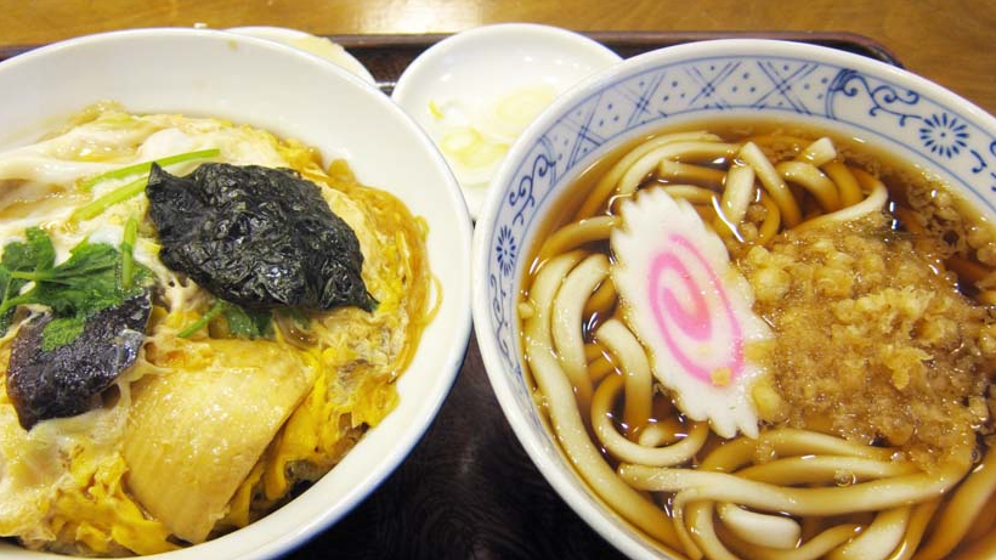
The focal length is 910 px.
| the cooked egg topping at (188, 357) depth value | 7.9 inches |
| pixel (702, 309) depth value | 8.7 inches |
| the nori seaweed sheet at (258, 238) z distance from camera | 8.1 inches |
| viewer distance to pixel (611, 334) | 8.7 inches |
| pixel (634, 362) observed depth | 8.6 inches |
| spatial distance the nori seaweed sheet at (258, 238) to the cooked egg topping at (188, 357) | 1.2 inches |
| camera range to pixel (190, 531) | 7.6 inches |
